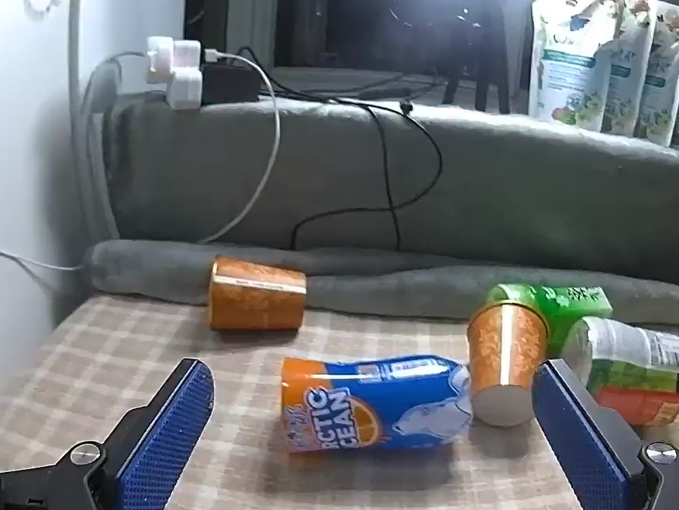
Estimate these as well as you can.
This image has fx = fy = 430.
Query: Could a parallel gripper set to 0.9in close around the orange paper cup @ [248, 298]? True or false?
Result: False
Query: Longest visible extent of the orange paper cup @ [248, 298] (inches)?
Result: 3.4in
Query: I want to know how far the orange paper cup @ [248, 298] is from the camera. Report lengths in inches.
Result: 14.2in
